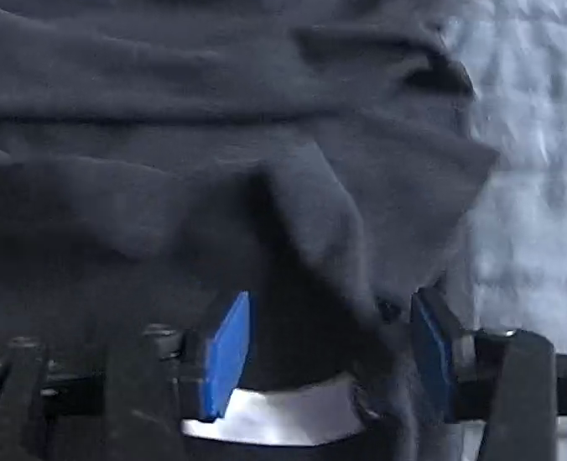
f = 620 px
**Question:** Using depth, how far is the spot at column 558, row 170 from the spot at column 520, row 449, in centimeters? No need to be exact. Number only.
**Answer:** 19

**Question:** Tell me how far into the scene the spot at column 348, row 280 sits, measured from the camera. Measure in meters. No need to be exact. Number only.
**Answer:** 0.17

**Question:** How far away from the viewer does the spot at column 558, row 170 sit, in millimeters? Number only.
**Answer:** 232

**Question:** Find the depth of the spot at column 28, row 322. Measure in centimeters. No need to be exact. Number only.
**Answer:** 20

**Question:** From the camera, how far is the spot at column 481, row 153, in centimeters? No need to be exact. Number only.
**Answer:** 23

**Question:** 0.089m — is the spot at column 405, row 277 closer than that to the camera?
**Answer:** No

